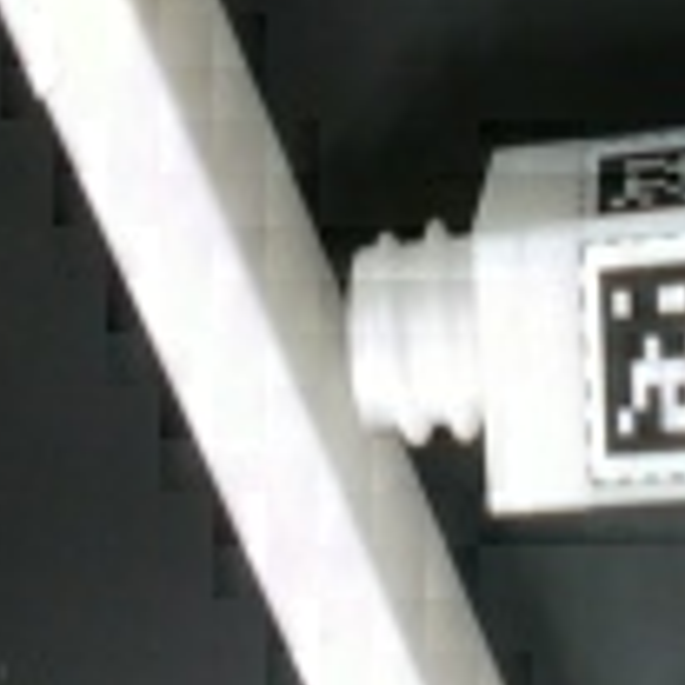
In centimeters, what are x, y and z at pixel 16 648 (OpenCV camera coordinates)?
(-7.4, 3.9, 25.7)

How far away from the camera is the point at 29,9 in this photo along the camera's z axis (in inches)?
7.41

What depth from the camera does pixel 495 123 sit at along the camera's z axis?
20.1 cm

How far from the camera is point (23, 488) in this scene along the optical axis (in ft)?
0.811

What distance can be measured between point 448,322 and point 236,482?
0.142 ft

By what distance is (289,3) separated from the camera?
0.679ft

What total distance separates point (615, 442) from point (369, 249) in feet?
0.164

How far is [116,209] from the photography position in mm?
192

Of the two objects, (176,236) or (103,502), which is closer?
(176,236)

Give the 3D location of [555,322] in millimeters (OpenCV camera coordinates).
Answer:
(36, -2, 176)

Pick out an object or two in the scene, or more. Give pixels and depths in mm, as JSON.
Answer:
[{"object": "leg", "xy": [635, 322], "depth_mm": 172}, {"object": "long white rail", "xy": [136, 136], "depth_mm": 189}]

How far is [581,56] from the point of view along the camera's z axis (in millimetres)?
194

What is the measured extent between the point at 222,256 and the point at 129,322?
4.8cm

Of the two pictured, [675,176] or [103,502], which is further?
[103,502]

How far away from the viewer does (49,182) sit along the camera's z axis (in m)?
0.229

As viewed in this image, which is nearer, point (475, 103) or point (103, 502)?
point (475, 103)

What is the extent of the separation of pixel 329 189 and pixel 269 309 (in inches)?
1.07

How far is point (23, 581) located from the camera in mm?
252
